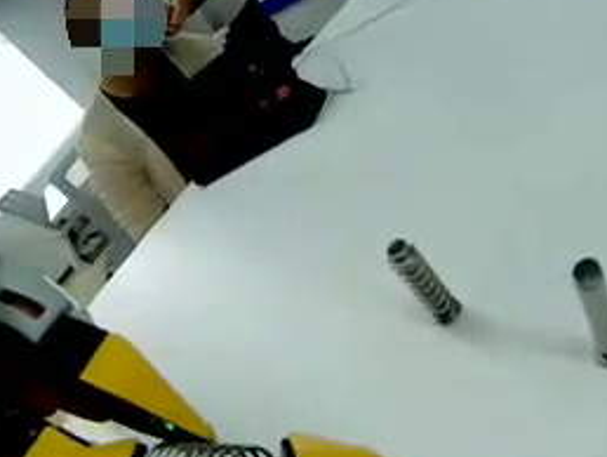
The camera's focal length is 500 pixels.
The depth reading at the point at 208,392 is 352 mm.
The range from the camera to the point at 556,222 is 246 mm.
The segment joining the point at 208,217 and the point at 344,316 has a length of 330 mm.
